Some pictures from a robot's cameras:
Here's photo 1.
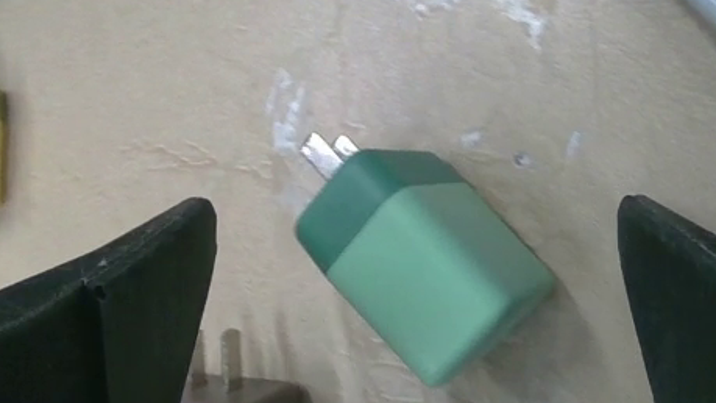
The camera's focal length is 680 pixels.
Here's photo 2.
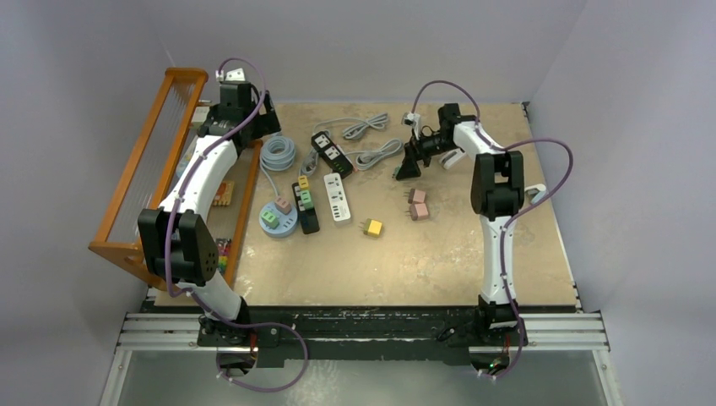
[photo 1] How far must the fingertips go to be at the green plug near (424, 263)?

2.2 cm in a straight line.

